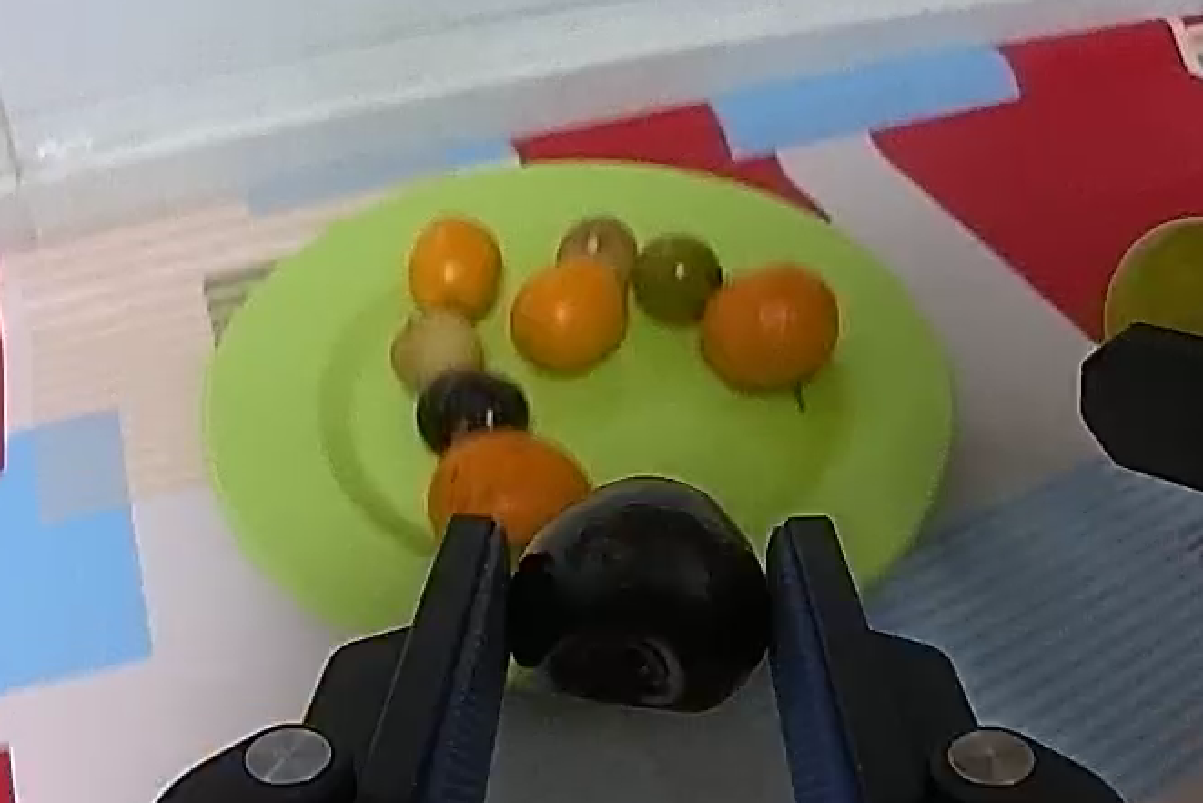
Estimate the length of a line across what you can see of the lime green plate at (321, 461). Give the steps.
Physical size: about 21.7 cm
Opposite edges: (205, 423), (940, 346)
Apparent size = sqrt((940 - 205)^2 + (423 - 346)^2) = 739 px
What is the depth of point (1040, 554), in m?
0.29
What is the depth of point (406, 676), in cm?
9.0
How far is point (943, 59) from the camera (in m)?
0.50
